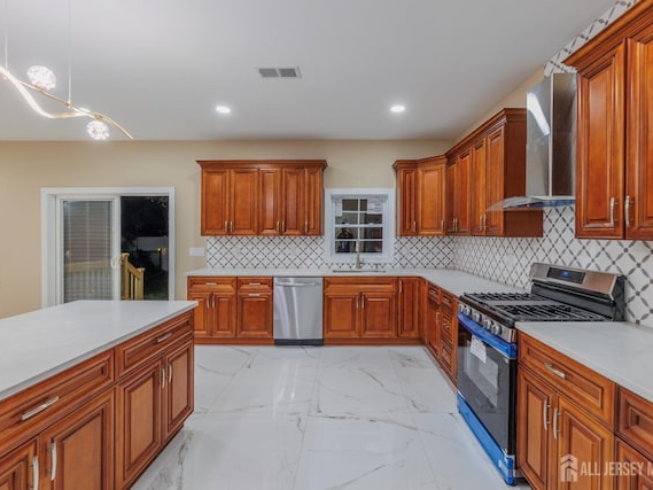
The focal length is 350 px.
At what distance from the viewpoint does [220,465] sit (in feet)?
6.86

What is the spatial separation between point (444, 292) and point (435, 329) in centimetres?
54

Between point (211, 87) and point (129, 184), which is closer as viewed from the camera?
point (211, 87)

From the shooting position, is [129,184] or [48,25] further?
[129,184]

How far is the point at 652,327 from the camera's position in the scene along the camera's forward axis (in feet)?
6.24

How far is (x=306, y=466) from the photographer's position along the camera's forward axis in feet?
6.89

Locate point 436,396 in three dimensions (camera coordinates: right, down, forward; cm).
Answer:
(92, 128, 302)

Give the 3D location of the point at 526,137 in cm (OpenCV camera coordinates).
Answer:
(151, -82, 274)

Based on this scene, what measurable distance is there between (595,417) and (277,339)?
338cm

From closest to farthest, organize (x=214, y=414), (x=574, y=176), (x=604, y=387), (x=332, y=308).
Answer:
(x=604, y=387) → (x=574, y=176) → (x=214, y=414) → (x=332, y=308)

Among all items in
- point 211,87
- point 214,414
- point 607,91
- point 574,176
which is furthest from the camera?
point 211,87

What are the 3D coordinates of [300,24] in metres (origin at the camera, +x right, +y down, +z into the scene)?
(-0.17, -1.42, 2.27)

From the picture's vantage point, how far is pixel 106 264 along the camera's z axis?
5026mm

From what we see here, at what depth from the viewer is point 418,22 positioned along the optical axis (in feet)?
7.45

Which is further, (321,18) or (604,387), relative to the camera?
(321,18)

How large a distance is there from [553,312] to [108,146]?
18.1 ft

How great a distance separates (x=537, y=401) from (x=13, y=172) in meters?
6.59

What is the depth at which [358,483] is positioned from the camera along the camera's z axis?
1.96 m

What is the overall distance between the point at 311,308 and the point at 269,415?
5.67 ft

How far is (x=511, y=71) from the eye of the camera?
2.98 m

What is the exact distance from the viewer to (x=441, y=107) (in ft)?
12.3

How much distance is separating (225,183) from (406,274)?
8.44 feet

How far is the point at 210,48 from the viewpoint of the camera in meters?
2.54
